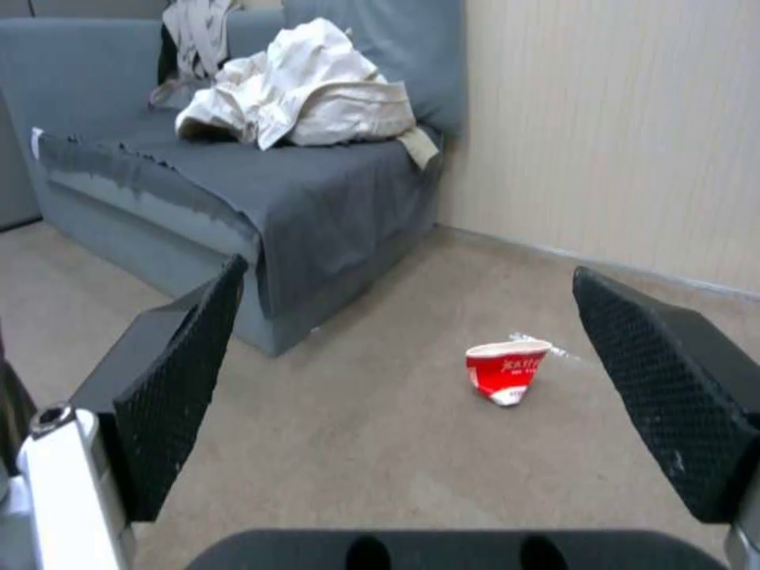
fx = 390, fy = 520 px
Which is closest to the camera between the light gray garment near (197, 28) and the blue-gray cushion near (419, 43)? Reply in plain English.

Between the light gray garment near (197, 28) and the blue-gray cushion near (419, 43), the one more in the foreground is the blue-gray cushion.

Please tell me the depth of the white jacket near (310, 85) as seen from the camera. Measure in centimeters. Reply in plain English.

In this image, the depth of the white jacket near (310, 85) is roughly 93.5 cm.

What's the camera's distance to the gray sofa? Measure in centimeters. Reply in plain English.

The distance from the camera to the gray sofa is 78.2 cm.

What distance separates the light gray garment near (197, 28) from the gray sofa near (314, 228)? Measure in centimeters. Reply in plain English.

Taking depth into account, the light gray garment near (197, 28) and the gray sofa near (314, 228) are 113.6 cm apart.

